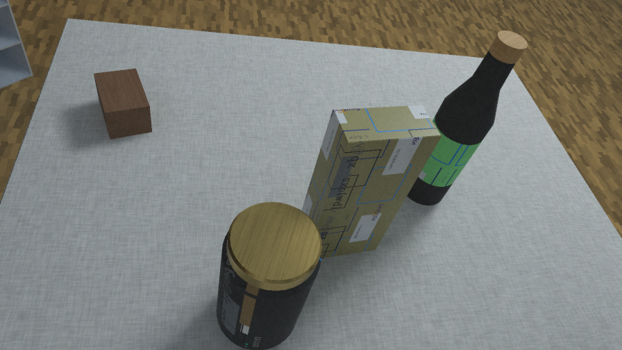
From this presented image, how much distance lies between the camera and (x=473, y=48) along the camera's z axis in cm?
227.7

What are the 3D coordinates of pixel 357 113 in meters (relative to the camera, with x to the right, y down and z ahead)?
(0.039, -0.052, 0.385)

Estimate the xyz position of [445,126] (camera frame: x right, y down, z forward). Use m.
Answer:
(0.148, -0.054, 0.502)

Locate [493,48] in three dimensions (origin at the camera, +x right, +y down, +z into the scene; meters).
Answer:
(0.177, -0.123, 0.441)

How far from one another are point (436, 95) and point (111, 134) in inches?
19.58

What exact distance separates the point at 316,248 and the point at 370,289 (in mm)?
169

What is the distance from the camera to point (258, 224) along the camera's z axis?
35.8 centimetres

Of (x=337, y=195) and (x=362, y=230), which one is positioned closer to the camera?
(x=337, y=195)

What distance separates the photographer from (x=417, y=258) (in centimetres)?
53.5

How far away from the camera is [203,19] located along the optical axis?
1987mm

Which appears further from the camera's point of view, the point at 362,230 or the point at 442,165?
the point at 442,165

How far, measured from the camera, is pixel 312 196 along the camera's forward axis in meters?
0.454

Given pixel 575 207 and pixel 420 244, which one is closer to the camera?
pixel 420 244

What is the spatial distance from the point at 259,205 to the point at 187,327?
0.510ft

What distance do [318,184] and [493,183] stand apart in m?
0.325

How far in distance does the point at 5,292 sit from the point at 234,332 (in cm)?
21.6

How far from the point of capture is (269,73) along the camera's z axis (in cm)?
70.1

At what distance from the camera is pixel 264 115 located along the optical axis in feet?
2.098

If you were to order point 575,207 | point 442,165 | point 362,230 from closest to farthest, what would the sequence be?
point 362,230
point 442,165
point 575,207

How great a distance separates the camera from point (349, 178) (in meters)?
0.399

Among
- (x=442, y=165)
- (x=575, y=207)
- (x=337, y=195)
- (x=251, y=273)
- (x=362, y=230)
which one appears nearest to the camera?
(x=251, y=273)

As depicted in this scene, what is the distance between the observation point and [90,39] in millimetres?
671

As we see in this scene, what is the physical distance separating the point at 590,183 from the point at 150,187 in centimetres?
179.9
